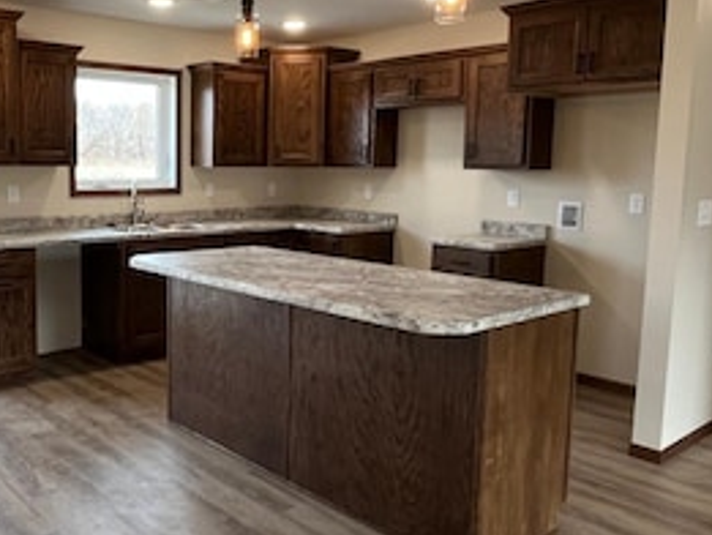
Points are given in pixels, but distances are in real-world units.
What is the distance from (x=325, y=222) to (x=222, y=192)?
0.93 metres

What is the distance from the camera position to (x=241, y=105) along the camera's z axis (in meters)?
5.69

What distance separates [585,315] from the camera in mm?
5172

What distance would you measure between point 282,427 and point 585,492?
134 centimetres

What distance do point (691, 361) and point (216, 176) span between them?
361 centimetres

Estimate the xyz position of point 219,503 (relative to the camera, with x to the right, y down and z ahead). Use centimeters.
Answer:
(-59, 98, 297)

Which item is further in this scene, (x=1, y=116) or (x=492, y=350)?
(x=1, y=116)

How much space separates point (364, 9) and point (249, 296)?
2.76 m

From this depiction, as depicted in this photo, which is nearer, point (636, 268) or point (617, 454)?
point (617, 454)

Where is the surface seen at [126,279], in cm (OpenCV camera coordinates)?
(-162, 8, 476)

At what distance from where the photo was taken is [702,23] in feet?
11.6

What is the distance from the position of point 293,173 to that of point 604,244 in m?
2.70

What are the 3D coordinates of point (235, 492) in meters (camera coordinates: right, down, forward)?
(-0.54, 0.96, 3.07)

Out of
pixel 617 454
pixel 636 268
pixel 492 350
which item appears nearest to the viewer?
pixel 492 350

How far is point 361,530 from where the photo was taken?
114 inches

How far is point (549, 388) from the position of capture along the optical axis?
2.89 meters

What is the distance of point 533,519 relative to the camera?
290 cm

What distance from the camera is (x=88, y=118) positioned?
5097mm

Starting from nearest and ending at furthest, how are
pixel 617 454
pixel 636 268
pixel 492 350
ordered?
1. pixel 492 350
2. pixel 617 454
3. pixel 636 268

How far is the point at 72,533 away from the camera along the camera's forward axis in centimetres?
260

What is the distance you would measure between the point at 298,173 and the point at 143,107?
64.7 inches

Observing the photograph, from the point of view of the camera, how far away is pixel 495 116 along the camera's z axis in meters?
5.00

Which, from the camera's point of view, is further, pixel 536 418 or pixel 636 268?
pixel 636 268
